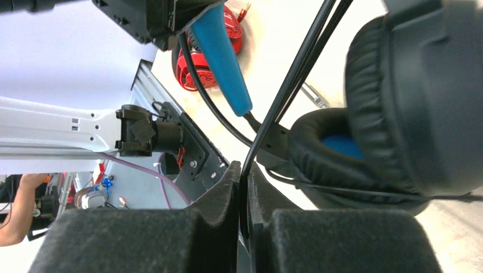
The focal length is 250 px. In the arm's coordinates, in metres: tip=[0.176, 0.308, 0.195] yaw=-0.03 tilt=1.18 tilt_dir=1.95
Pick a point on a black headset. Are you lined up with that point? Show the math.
Black headset: pixel (396, 143)
Where the gripper would land, going straight down: (290, 166)
Error right in the image: about 0.079 m
Error up in the image: about 0.008 m
Image right, in the arm's axes = (cos(yaw), sin(yaw)) = (cos(-0.03), sin(-0.03)) = (1.000, -0.030)
Image up, in the arm's axes = (-sin(yaw), cos(yaw)) = (0.030, 1.000)
Move = error right * image right + error up * image up = 0.079 * (1.000, -0.030) + 0.008 * (0.030, 1.000) = (0.079, 0.006) m
Goal = tip + move = (0.176, 0.308) + (0.079, 0.006) = (0.255, 0.314) m
Distance to move = sqrt(0.079^2 + 0.006^2) = 0.079 m
Lined up (within 0.02 m)? 0.079 >= 0.02, so no
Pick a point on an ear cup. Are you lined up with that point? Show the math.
Ear cup: pixel (366, 74)
Where the gripper would land, going straight down: (290, 166)
Error right in the image: about 0.071 m
Error up in the image: about 0.040 m
Image right, in the arm's axes = (cos(yaw), sin(yaw)) = (cos(-0.03), sin(-0.03)) = (1.000, -0.030)
Image up, in the arm's axes = (-sin(yaw), cos(yaw)) = (0.030, 1.000)
Move = error right * image right + error up * image up = 0.071 * (1.000, -0.030) + 0.040 * (0.030, 1.000) = (0.072, 0.038) m
Goal = tip + move = (0.176, 0.308) + (0.072, 0.038) = (0.248, 0.346) m
Distance to move = sqrt(0.072^2 + 0.038^2) = 0.081 m
Lined up (within 0.02 m)? 0.081 >= 0.02, so no
